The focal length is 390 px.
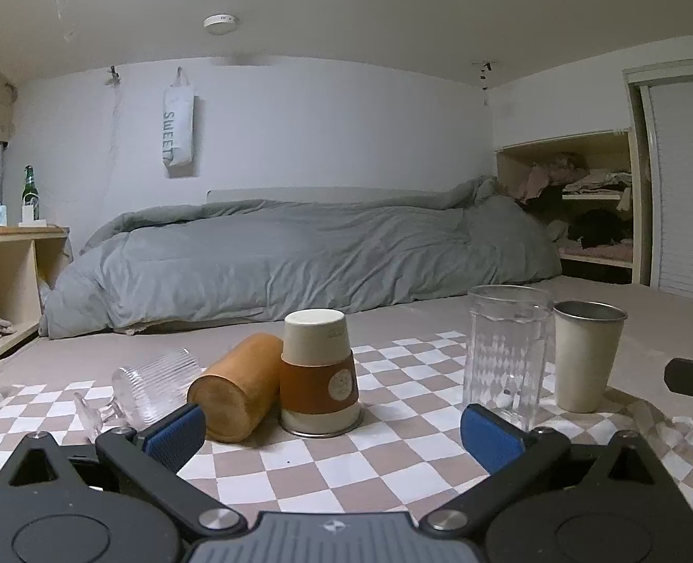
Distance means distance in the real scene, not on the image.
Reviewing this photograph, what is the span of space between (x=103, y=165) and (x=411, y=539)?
151.9 cm

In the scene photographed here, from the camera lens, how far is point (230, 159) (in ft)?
4.449

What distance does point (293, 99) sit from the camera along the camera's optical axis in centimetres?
140.8

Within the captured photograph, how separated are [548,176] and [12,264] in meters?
2.102

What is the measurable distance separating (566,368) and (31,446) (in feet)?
1.305

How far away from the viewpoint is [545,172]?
159.6 cm

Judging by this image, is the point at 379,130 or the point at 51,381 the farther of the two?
the point at 379,130

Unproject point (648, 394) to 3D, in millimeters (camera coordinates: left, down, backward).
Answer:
(-481, 164, -452)

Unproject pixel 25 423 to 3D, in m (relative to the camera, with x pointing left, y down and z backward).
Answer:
(0.347, 0.144, -0.287)

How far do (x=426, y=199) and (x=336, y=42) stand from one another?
0.745m

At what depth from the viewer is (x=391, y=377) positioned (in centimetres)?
44.5

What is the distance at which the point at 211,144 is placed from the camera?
132.3 cm

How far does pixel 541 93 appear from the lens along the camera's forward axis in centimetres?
142.9

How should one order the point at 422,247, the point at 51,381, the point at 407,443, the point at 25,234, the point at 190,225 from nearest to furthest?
the point at 407,443
the point at 51,381
the point at 25,234
the point at 190,225
the point at 422,247

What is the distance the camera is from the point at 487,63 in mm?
1409

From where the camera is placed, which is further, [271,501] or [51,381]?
[51,381]

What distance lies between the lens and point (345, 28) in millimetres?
1167

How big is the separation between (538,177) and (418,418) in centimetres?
162.2

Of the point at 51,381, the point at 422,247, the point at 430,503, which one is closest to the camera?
the point at 430,503

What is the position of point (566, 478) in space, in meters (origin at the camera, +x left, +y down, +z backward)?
(-0.060, 0.051, -0.082)

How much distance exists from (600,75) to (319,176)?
1.238 meters

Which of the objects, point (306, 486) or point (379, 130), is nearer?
point (306, 486)

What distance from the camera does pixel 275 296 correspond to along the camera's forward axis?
106.1cm
